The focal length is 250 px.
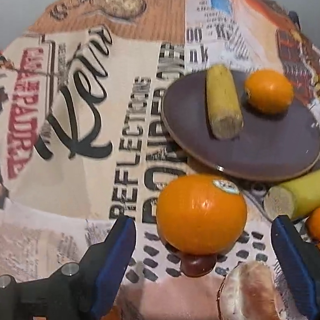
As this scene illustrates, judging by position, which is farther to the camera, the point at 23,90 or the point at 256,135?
the point at 23,90

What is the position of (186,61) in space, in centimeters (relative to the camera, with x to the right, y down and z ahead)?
(3.8, -15.8, 37.8)

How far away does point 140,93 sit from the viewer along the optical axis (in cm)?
31.2

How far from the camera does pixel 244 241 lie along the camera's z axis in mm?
190

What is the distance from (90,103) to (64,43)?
17.5 centimetres

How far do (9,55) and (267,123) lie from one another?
1.341 ft

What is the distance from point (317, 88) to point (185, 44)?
9.63 inches

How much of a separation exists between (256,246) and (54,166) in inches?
7.82

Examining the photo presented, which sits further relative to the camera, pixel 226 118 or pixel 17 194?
pixel 226 118

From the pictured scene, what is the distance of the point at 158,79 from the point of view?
338 millimetres

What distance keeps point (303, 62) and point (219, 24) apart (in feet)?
0.604

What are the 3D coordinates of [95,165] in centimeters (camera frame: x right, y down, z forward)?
(-6.5, 0.5, 24.2)

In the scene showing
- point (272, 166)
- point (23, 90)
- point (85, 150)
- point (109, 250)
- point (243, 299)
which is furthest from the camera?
point (23, 90)

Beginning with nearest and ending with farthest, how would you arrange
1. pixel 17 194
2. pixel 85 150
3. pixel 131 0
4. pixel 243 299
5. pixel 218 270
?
pixel 243 299 < pixel 218 270 < pixel 17 194 < pixel 85 150 < pixel 131 0

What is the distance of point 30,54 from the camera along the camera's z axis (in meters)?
0.351

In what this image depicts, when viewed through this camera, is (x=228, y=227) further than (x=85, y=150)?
No

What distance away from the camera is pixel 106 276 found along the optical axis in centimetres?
8.0

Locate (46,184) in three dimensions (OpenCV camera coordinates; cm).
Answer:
(-10.8, 2.3, 21.6)

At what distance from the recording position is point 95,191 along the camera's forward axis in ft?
0.736

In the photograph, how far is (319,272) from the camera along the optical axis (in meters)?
0.065

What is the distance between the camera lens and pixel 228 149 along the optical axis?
250 mm

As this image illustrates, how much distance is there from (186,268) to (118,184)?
0.323ft

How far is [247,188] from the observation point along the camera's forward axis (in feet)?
0.737
